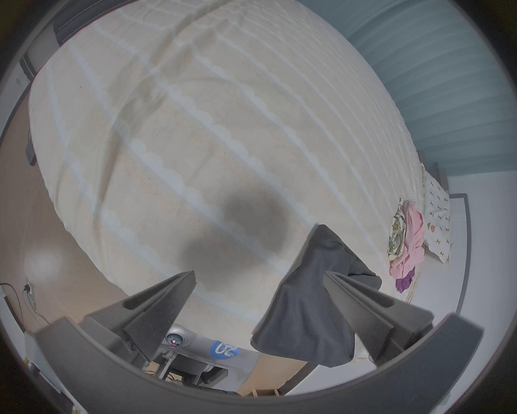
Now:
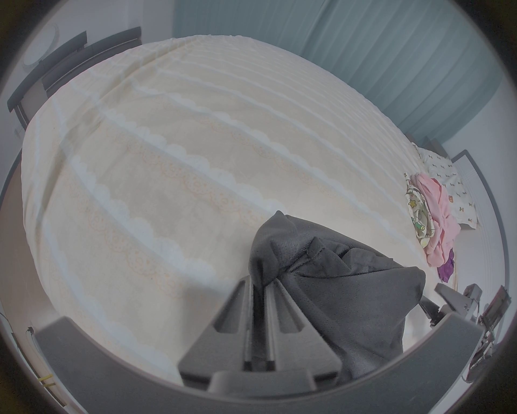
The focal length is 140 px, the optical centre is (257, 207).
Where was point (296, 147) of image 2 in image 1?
[334, 173]
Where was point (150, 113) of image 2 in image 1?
[224, 107]
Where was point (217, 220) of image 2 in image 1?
[283, 227]
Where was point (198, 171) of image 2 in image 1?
[273, 188]
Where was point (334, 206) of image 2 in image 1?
[342, 223]
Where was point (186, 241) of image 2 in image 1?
[265, 239]
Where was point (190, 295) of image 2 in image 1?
[263, 270]
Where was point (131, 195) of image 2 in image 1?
[224, 202]
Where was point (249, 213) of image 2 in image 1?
[299, 224]
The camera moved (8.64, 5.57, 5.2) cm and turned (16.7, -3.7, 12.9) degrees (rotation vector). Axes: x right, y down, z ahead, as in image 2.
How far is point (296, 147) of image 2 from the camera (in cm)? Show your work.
Match in image 1: (334, 173)
Lens distortion: too large to triangulate
Depth: about 17.1 cm
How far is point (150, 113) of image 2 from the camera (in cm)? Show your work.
Match in image 1: (224, 107)
Lens distortion: too large to triangulate
Depth: about 13.1 cm
